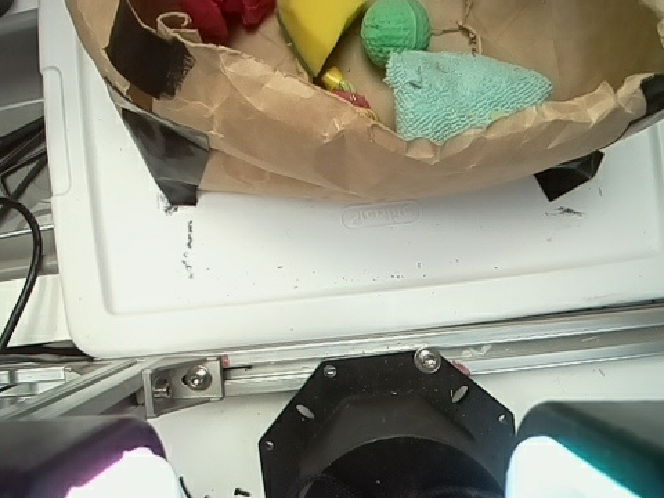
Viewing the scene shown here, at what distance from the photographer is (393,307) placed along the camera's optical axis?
0.933 ft

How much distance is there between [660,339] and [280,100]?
27.8 cm

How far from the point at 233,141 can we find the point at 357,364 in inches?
6.04

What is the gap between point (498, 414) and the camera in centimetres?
26.8

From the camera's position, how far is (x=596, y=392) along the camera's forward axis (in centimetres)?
28.2

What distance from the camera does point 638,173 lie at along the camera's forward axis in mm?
287

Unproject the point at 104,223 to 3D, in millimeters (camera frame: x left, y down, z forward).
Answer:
(148, -17, 294)

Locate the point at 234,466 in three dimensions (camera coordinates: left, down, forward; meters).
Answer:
(0.065, 0.145, 0.292)

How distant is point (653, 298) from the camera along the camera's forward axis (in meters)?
0.279

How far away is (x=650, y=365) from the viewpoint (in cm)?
28.2

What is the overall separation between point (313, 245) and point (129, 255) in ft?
0.392

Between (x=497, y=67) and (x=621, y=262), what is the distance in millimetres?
144

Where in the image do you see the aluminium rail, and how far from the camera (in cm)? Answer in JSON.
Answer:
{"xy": [487, 349], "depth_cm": 28.1}

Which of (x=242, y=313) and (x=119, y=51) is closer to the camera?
(x=119, y=51)

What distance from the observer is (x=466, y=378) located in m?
0.270

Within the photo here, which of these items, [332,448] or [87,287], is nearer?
[332,448]

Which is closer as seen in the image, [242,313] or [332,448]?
[332,448]

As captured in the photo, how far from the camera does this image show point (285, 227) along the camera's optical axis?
0.955 ft
